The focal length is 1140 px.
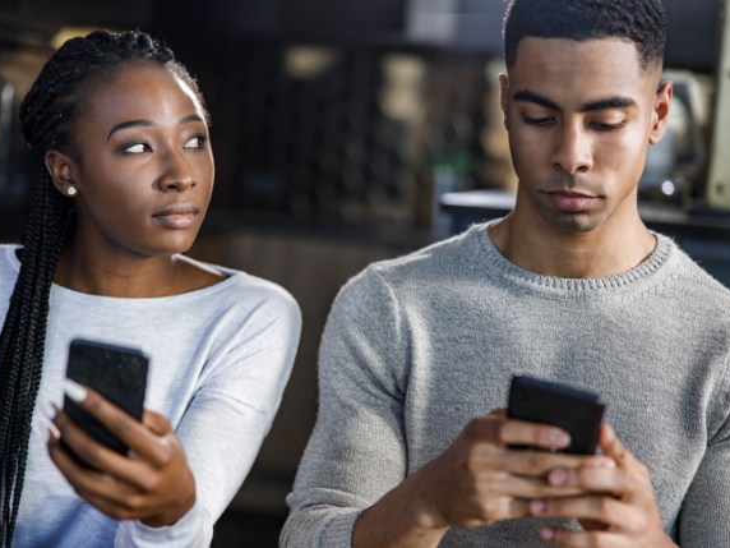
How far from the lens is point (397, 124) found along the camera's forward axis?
4903 mm

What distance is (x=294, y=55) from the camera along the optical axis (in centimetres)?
503

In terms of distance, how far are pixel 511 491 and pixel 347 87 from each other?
396 centimetres

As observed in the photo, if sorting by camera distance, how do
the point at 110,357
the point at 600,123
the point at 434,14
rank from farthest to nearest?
the point at 434,14
the point at 600,123
the point at 110,357

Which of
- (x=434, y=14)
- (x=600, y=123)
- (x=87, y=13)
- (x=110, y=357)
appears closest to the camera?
(x=110, y=357)

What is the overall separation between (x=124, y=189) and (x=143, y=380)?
52 cm

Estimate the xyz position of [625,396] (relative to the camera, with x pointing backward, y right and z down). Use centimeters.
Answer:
(-147, 34, 16)

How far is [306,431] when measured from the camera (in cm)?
410

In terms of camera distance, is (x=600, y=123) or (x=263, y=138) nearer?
(x=600, y=123)

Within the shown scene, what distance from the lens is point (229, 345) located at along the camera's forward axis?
1.57 metres

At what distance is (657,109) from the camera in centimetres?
151

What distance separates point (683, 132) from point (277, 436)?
1.86 meters

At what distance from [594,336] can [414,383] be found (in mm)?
245

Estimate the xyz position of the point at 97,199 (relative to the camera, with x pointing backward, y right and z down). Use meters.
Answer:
(-1.58, -0.37, -0.10)

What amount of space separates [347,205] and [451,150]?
1.69 ft

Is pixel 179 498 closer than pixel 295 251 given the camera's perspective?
Yes

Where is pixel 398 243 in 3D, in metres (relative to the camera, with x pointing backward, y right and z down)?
(-4.13, 0.12, -0.11)

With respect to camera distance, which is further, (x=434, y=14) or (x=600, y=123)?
(x=434, y=14)

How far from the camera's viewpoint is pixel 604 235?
1.54 meters

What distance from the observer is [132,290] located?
165 cm

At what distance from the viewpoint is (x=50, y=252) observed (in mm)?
1666

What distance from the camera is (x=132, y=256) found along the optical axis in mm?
1640

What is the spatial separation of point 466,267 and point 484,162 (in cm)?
331
